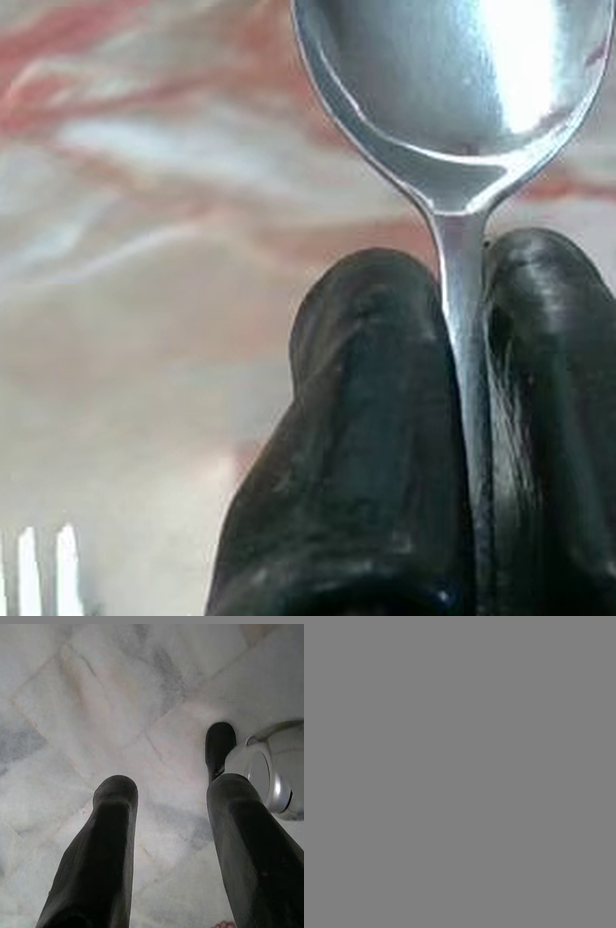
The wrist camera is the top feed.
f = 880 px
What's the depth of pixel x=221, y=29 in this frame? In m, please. Around 0.341 m.
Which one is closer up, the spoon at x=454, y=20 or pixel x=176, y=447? The closer one is the spoon at x=454, y=20.
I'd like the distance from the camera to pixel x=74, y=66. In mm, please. About 318 mm.
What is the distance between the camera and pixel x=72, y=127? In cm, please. About 29.2 cm.
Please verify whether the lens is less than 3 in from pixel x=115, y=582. nope
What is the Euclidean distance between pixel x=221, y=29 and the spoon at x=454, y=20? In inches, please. ~9.7 in
